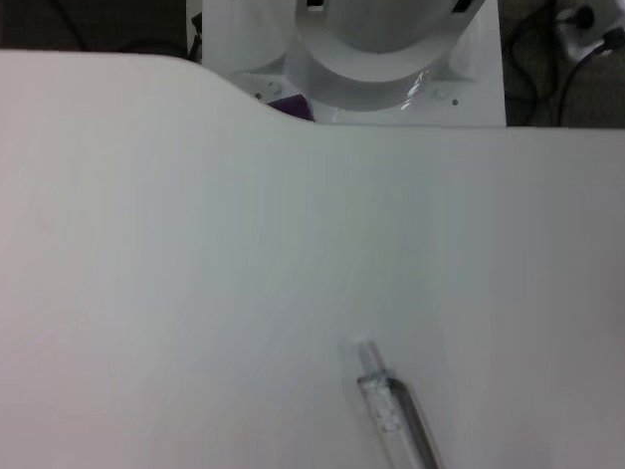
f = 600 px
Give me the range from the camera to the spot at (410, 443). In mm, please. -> Roughly 202 millimetres from the viewpoint.
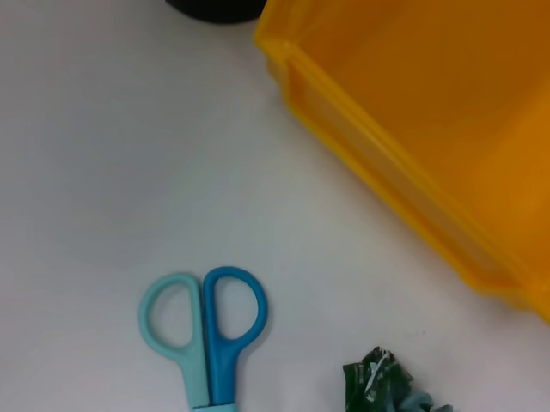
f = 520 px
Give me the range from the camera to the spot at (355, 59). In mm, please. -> Roughly 244 millimetres from the viewpoint.
